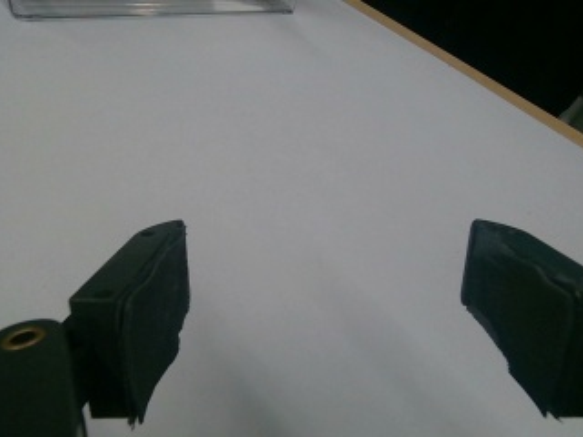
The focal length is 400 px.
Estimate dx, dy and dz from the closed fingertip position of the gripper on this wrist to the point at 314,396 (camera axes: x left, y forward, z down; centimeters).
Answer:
(0.0, 3.2, 5.9)

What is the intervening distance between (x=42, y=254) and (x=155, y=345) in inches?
4.33

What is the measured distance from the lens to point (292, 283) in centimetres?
17.7

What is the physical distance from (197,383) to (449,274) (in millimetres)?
135

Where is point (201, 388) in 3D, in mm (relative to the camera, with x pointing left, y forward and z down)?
(31, 137, 59)

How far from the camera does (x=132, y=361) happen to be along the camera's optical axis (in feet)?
0.217

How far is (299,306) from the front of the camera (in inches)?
6.67

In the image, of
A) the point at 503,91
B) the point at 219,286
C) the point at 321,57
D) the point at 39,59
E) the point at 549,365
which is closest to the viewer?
the point at 549,365

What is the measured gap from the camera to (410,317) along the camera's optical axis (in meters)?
0.179

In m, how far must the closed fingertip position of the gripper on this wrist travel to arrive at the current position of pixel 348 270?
0.082

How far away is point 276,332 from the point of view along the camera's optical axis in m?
0.158

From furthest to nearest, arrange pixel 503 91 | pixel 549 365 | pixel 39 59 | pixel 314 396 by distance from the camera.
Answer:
1. pixel 503 91
2. pixel 39 59
3. pixel 314 396
4. pixel 549 365

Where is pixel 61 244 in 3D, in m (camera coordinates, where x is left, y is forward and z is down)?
(0.095, 0.162, 0.011)

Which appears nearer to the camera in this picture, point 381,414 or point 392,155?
point 381,414

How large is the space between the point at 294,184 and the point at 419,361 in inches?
4.35

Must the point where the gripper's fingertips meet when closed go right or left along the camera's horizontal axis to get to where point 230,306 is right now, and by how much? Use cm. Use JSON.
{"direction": "left", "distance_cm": 3.3}

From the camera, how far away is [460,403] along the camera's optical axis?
157mm

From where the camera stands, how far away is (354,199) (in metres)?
0.226

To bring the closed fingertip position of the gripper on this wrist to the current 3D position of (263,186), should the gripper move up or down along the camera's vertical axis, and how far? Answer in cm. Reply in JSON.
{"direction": "up", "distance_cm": 2.4}

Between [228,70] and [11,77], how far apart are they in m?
0.136

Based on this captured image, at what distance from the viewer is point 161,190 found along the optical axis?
0.642 ft

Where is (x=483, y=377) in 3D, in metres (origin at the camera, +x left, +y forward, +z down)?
(-0.081, 0.167, 0.068)

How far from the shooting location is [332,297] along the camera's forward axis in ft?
0.579

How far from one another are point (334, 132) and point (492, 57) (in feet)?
5.542

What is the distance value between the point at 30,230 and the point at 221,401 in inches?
4.16

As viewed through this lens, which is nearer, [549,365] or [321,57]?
[549,365]

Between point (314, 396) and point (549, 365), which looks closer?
point (549, 365)
